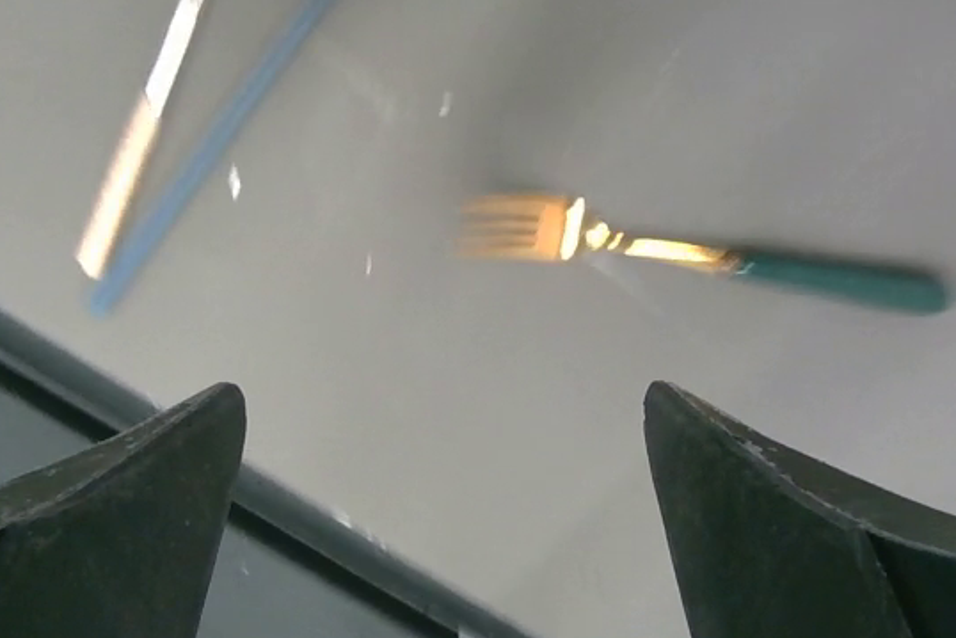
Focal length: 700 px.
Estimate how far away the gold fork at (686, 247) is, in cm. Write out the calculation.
Actual size ≈ 18.7 cm
Opposite edges: (464, 219), (940, 279)
Size in pixels = √((940 − 464)² + (279 − 219)²) = 480 px
Depth = focal length × actual size / size in pixels = 700 × 18.7 / 480 = 27.3 cm
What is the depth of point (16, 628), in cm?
7.1
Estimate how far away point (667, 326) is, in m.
0.287
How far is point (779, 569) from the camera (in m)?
0.088
